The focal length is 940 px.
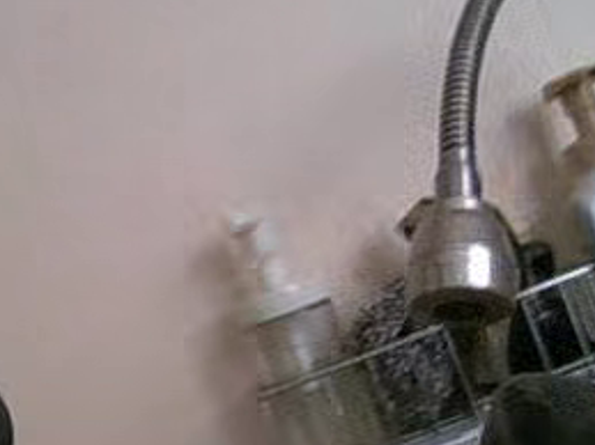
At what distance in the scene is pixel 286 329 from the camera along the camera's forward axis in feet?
1.738

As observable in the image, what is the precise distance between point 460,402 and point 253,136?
0.205 metres

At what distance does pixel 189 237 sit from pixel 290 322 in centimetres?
9.3

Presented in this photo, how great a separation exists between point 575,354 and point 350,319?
0.129 metres

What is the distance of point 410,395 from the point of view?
1.717 feet

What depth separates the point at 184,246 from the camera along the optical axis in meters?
0.579

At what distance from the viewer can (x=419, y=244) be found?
14.14 inches

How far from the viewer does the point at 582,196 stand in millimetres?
555

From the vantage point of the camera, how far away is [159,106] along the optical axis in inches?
23.29

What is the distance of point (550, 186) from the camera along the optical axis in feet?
1.960

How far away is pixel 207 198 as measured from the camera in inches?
22.99

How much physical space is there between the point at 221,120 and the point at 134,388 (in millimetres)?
176

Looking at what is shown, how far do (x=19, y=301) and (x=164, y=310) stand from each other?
9.1 cm

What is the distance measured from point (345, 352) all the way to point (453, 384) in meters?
0.063

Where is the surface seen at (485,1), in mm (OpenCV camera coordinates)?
(80, -95, 425)

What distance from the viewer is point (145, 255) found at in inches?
22.69

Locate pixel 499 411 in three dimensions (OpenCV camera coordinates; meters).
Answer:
(0.021, 0.020, 0.100)

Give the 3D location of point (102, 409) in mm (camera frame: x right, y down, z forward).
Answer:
(-121, 116, 562)
